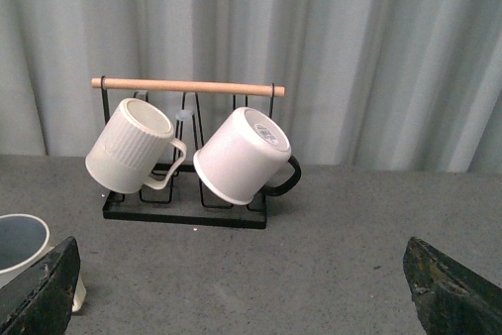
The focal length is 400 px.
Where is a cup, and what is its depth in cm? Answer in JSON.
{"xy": [134, 139], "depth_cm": 46.1}
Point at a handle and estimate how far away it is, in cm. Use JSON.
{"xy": [155, 183], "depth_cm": 52.5}
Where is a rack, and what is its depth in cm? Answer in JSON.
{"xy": [186, 202], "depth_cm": 57.9}
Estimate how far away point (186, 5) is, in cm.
56.4
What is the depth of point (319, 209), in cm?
57.8
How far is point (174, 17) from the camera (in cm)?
58.0
